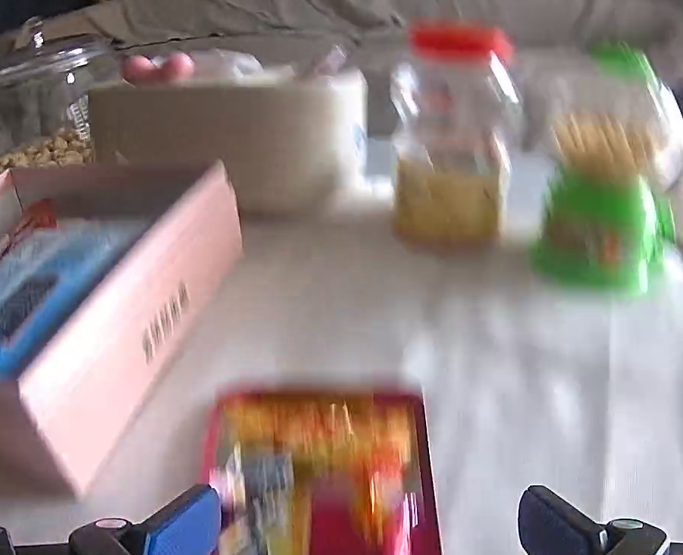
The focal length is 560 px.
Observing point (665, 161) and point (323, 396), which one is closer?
point (323, 396)

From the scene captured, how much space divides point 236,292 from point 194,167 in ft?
0.27

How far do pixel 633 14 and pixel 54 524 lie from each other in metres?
2.05

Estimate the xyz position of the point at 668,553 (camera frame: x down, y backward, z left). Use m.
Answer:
(0.044, -0.074, -0.054)

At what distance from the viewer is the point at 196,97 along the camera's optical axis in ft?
1.27

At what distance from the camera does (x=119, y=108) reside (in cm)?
41.6

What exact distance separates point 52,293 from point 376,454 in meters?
0.18

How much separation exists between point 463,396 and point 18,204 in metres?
0.36

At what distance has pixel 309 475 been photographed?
21.4 cm

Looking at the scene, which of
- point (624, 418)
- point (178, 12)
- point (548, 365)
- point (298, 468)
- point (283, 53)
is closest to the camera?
point (298, 468)

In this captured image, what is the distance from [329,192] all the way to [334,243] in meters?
0.05

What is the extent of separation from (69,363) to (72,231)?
13.2 centimetres

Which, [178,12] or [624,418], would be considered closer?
[624,418]

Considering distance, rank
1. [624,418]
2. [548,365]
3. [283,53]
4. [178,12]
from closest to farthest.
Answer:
[624,418] → [548,365] → [283,53] → [178,12]

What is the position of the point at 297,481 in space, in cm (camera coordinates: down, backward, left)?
(7.9, -21.0, 1.8)

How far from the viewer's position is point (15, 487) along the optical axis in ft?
0.74

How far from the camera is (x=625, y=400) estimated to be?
0.26 m

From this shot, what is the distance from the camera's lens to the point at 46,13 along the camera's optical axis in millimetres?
1976

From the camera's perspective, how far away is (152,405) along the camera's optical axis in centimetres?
27.0

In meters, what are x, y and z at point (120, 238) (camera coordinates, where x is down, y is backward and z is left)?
(-0.025, -0.307, 0.126)

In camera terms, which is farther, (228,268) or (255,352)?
(228,268)

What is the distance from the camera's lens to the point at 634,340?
0.30 m

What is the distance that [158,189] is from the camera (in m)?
0.35
